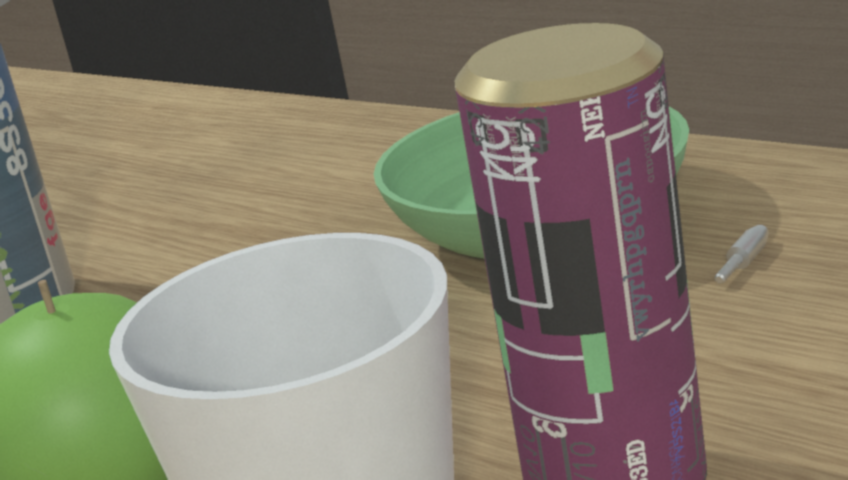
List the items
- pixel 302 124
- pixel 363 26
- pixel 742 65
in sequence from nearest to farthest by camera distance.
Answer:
pixel 302 124 < pixel 742 65 < pixel 363 26

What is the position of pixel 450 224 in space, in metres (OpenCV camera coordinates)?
(0.010, -0.006, 0.513)

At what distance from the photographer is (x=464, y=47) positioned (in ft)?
11.631

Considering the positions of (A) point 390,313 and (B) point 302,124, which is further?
(B) point 302,124

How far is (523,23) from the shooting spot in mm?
3654

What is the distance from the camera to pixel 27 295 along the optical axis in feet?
1.841

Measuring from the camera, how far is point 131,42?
8.237ft

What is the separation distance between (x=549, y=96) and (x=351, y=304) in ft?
0.280

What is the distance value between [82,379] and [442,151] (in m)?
0.252

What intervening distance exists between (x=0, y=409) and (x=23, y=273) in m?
0.177

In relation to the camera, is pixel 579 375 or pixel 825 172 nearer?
pixel 579 375

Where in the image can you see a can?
[585, 252]

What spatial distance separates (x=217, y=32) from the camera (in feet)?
7.682

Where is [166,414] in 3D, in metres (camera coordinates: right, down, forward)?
(-0.058, 0.039, 0.304)

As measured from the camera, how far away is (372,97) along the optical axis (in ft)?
10.808

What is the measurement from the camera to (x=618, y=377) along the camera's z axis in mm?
351

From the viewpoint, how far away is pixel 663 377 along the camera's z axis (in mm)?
356

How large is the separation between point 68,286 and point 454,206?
170 mm
